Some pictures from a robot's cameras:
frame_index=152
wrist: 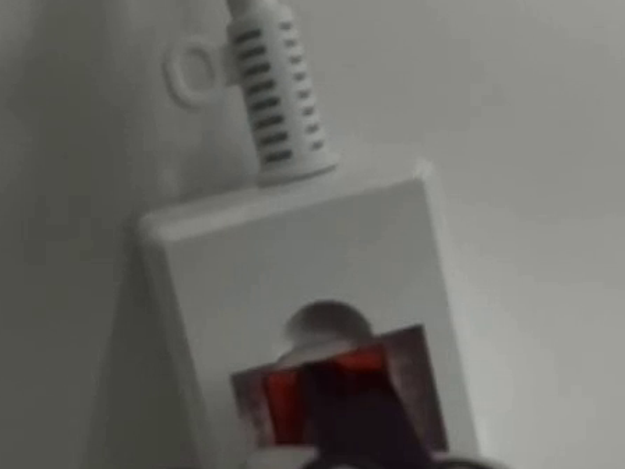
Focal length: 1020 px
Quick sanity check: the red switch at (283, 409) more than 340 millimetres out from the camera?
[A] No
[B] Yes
[A] No
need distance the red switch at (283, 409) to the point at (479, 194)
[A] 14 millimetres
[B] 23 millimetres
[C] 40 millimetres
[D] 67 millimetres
[D] 67 millimetres
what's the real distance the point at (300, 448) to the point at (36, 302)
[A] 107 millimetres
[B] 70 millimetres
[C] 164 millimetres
[B] 70 millimetres
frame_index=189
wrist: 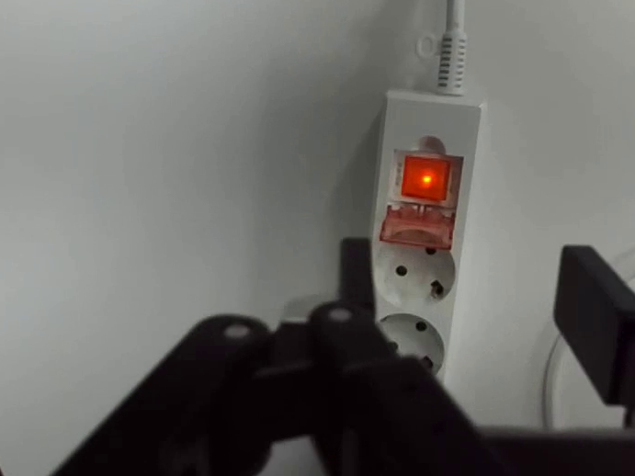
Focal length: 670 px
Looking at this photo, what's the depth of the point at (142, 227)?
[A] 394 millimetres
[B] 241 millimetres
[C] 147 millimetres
[A] 394 millimetres
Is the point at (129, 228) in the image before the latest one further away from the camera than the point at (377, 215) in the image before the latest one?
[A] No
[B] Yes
[B] Yes
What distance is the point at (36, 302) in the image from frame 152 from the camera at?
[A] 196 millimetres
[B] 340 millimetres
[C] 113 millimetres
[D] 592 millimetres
[A] 196 millimetres
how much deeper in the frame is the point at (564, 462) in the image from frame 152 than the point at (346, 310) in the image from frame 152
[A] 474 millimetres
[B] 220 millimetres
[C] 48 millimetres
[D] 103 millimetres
[C] 48 millimetres
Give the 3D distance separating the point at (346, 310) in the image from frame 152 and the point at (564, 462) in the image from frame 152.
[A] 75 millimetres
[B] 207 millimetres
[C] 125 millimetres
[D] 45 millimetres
[A] 75 millimetres
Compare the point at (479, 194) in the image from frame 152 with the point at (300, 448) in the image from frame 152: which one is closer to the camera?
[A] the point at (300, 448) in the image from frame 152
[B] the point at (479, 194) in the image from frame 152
[A] the point at (300, 448) in the image from frame 152
